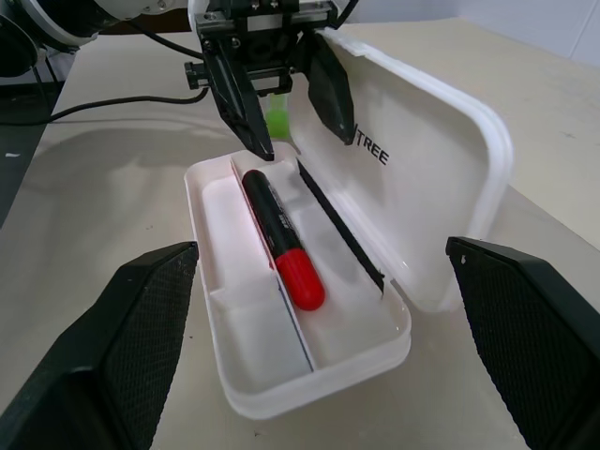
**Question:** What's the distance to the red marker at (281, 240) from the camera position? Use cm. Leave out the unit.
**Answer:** 22

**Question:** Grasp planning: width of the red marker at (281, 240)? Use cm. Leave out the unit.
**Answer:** 2

